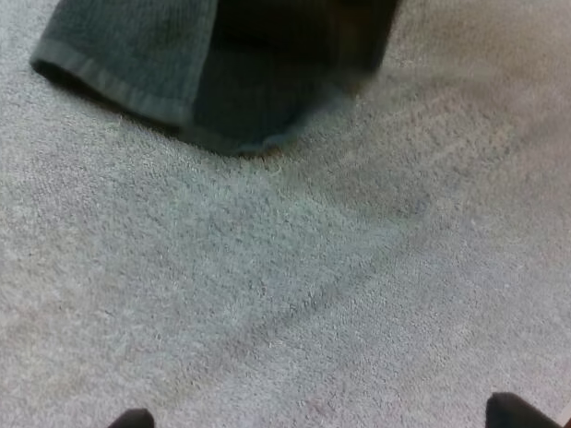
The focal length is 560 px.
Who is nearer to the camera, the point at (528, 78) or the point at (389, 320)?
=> point at (389, 320)
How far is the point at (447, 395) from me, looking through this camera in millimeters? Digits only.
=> 314
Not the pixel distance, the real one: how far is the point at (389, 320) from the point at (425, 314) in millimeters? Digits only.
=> 25
